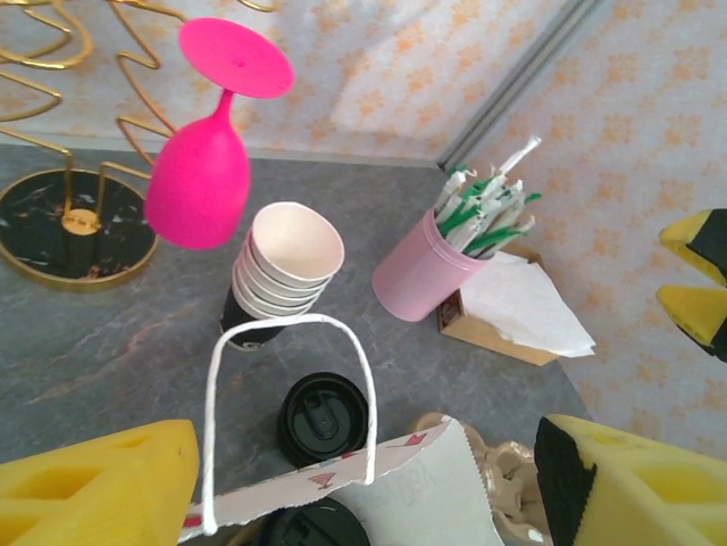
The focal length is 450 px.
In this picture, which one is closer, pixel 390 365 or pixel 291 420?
pixel 291 420

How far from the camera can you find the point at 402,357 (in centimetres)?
62.0

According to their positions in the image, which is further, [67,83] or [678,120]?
[678,120]

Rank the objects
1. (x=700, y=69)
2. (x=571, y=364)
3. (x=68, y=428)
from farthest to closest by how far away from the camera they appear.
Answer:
(x=571, y=364), (x=700, y=69), (x=68, y=428)

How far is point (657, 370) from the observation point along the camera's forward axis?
71.9 cm

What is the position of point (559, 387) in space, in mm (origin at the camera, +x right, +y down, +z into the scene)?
(338, 190, 745)

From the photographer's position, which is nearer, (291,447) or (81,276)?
(291,447)

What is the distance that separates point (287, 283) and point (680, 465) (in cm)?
34.2

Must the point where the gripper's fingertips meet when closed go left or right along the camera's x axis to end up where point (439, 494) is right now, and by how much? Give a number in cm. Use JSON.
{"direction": "right", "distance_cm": 4.8}

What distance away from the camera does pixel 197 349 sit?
1.599 feet

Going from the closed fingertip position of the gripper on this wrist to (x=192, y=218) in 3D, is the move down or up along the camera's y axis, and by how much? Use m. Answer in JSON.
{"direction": "up", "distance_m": 0.080}

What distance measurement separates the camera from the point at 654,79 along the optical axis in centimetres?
68.1

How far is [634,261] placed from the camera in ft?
2.400

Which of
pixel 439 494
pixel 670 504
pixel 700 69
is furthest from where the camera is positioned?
pixel 700 69

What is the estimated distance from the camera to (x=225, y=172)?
34.7 cm

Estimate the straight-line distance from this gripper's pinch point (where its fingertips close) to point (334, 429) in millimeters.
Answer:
375

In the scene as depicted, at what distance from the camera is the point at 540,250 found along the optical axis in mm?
863

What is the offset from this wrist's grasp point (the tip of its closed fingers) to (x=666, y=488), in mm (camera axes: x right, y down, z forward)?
(48, -1, -23)

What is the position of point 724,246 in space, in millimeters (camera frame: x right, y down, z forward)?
(261, -20, 316)

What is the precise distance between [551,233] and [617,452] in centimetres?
84.1

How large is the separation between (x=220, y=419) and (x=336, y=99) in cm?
52.0

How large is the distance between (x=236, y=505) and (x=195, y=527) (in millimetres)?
30

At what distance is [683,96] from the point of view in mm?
654

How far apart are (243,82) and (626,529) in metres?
0.292

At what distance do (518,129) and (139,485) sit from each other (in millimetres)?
928

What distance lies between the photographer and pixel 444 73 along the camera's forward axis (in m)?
0.775

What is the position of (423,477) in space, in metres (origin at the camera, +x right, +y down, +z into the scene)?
(0.041, 0.129, 0.283)
